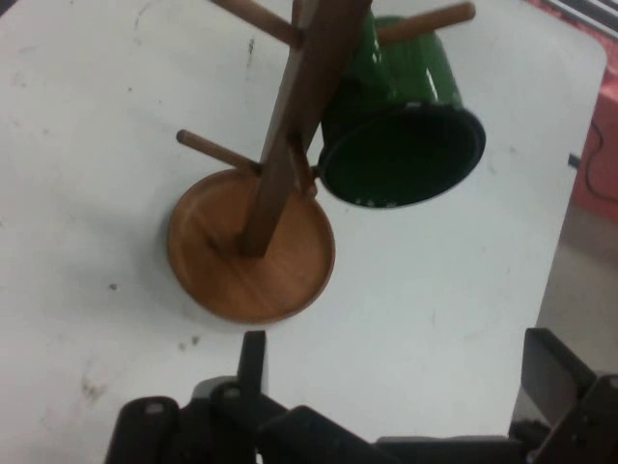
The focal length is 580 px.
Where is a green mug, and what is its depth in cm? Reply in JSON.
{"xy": [402, 139], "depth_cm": 36.0}
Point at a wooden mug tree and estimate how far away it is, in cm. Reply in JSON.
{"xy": [252, 242], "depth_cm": 48.8}
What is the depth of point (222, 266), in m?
0.51
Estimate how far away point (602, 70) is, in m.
0.72
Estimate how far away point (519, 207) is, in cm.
61.4
